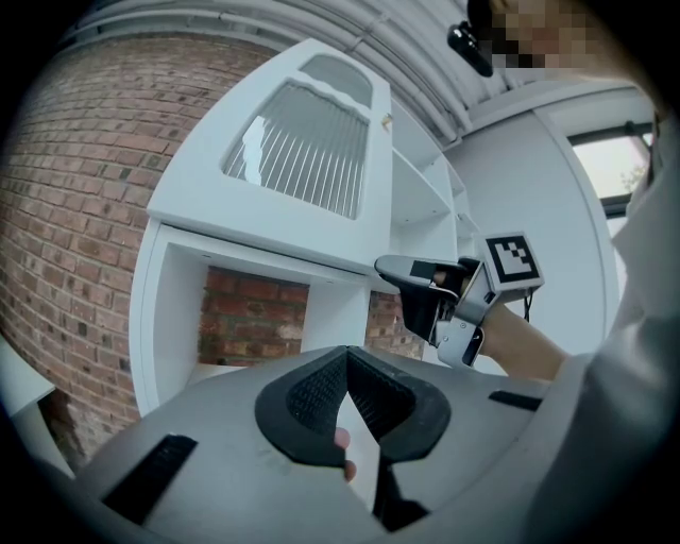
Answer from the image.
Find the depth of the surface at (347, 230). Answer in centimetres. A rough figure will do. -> I'd say 20 centimetres.
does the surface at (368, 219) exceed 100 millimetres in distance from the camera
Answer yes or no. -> yes
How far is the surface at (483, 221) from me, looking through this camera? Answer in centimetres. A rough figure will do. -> Maybe 89 centimetres.
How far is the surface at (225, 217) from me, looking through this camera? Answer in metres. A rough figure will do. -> Estimated at 0.13 metres.
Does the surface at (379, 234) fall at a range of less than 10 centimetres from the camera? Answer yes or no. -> no
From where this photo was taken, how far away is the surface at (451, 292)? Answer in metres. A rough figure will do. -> About 0.15 metres from the camera.
